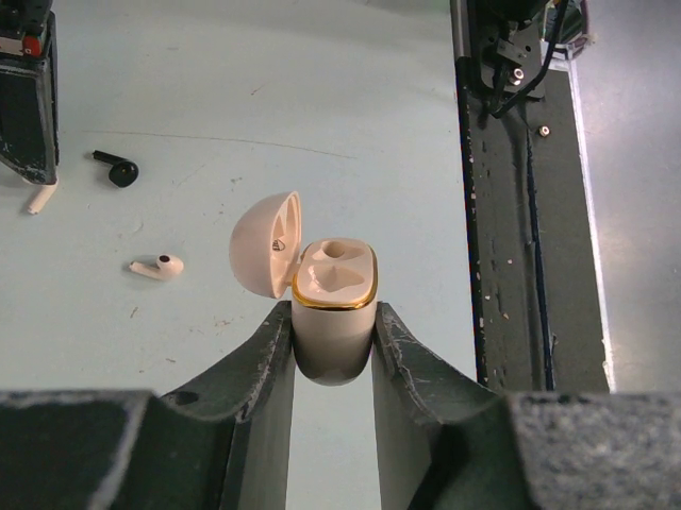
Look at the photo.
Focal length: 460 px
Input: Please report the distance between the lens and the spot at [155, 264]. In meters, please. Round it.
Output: 0.29 m.
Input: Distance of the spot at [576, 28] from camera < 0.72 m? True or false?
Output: True.
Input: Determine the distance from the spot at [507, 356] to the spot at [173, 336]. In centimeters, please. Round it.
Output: 24 cm
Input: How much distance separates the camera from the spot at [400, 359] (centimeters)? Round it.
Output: Depth: 10 cm.
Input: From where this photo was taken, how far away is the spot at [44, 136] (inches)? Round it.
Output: I'd say 10 in.
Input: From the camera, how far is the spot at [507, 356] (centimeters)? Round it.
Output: Looks like 35 cm.
